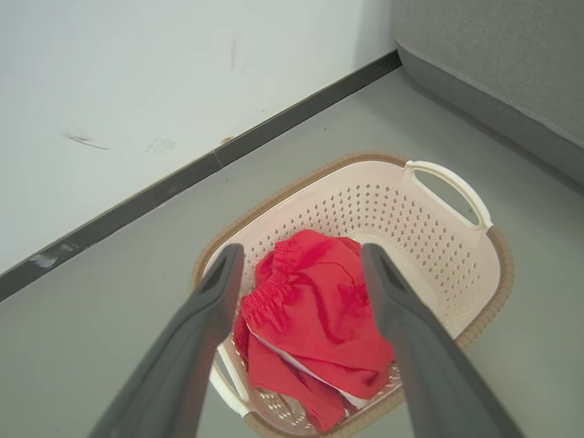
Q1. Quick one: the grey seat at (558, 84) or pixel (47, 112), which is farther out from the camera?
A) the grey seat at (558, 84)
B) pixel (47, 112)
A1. B

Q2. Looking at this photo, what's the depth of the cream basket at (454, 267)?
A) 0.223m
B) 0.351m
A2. B

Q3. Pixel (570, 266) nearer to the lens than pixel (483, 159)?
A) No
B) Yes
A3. B

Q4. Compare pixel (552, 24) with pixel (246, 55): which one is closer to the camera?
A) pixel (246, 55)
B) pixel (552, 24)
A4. B

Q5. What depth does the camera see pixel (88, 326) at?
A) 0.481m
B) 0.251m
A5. A

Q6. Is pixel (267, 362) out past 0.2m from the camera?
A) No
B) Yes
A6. B

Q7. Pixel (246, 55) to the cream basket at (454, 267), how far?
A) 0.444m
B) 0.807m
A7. A

